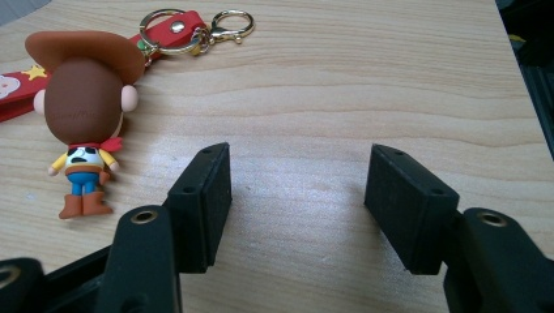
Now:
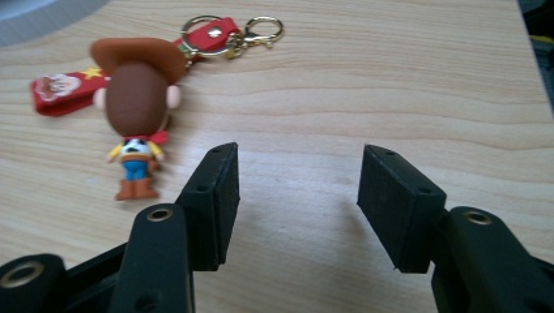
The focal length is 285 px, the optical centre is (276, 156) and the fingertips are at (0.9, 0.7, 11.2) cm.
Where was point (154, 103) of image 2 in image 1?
[106, 106]
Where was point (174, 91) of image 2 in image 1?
[129, 92]
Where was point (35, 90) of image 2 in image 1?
out of view
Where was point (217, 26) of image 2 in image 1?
[180, 20]
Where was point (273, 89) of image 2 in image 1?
[243, 88]
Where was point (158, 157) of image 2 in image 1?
[111, 166]
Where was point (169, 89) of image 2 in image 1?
[123, 89]
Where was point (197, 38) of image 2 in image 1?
[158, 33]
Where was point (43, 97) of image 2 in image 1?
out of view
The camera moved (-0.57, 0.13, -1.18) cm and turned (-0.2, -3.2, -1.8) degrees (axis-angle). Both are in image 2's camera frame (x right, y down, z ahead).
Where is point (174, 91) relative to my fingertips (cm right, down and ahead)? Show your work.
Same point in image 1: (129, 92)
Lens distortion: small
Corrected for the turn = (129, 92) rotated by (0.2, 3.2, 1.8) degrees = (151, 88)
Parallax in x = 151 − 174 = -23 px
Pixels from centre = 151 − 276 = -125 px
Depth = (focal length × move right − pixels from centre × move ahead) / parallax = (285 × (-0.57) − (-125) × (-1.18)) / (-23) = (-162.45 − 147.5) / (-23) = -309.95 / (-23) = 13.5 cm
Right of the camera = (x − centre x) × depth / focal length = (174 − 276) × 13.5 / 285 = -4.8 cm
Down from the camera = (y − centre y) × depth / focal length = (91 − 156) × 13.5 / 285 = -3.1 cm
From the fingertips = (right, down, depth) − fingertips = (-4.8, -3.1, 13.5) − (0.9, 0.7, 11.2) = (-5.7, -3.8, 2.3) cm
Between the fingers? no
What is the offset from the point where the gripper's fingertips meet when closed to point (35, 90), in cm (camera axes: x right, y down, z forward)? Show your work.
Same point in image 1: out of view, so can't triangulate
Depth by eye ≈ 13.7 cm
Right of the camera = (x − centre x) × depth / focal length = (35 − 276) × 13.7 / 285 = -11.6 cm
Down from the camera = (y − centre y) × depth / focal length = (90 − 156) × 13.7 / 285 = -3.2 cm
From the fingertips = (right, down, depth) − fingertips = (-11.6, -3.2, 13.7) − (0.9, 0.7, 11.2) = (-12.5, -3.9, 2.5) cm
Between the fingers? no
